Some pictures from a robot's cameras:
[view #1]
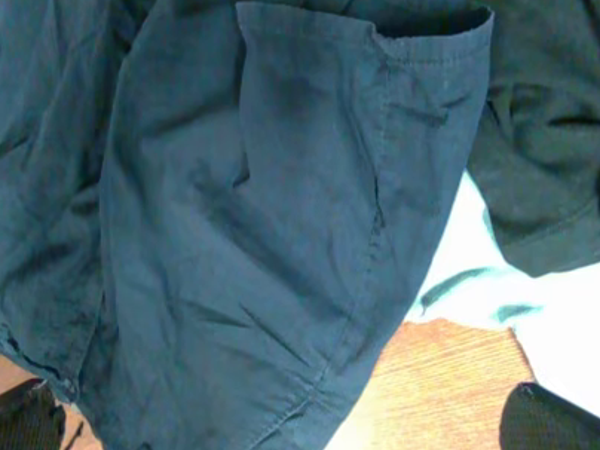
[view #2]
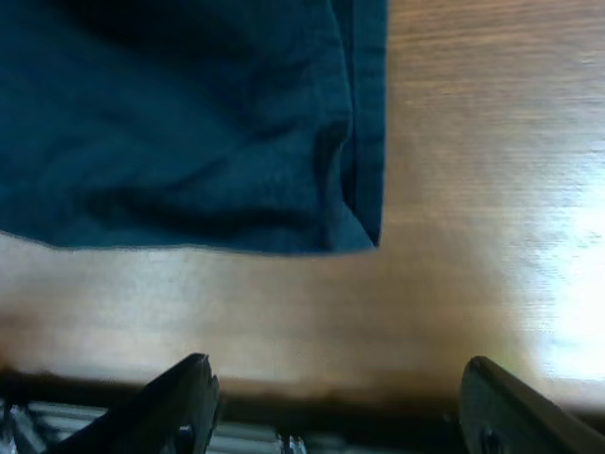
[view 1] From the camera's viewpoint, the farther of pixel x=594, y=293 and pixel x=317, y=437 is pixel x=317, y=437.
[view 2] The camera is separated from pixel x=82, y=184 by twenty-one centimetres.
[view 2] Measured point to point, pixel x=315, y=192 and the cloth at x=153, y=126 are eight centimetres apart.
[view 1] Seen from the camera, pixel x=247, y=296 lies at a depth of thirty-five centimetres.
